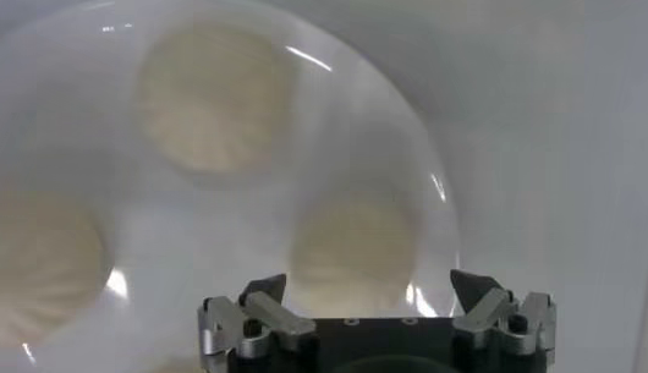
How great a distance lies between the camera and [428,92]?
0.902ft

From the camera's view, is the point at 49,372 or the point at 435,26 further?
the point at 435,26

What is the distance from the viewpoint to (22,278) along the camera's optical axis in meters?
0.232

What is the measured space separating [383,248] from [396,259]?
12 mm

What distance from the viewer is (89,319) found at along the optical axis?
0.240 m

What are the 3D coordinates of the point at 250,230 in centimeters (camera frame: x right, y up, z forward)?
(-4.5, -2.7, 25.4)

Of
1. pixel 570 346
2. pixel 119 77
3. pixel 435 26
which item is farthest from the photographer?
pixel 570 346

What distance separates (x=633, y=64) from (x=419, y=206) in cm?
21.9

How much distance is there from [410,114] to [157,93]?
0.149 metres

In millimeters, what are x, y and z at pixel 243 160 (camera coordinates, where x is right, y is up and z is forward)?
(-48, 16, 250)

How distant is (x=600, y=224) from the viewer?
303 millimetres

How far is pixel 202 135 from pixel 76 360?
0.486ft

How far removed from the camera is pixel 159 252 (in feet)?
0.807

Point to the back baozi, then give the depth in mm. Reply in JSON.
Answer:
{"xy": [352, 248], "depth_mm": 264}

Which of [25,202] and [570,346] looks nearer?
[25,202]

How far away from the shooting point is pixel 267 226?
10.05 inches

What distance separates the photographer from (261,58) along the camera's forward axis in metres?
0.239

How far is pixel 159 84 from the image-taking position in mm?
234
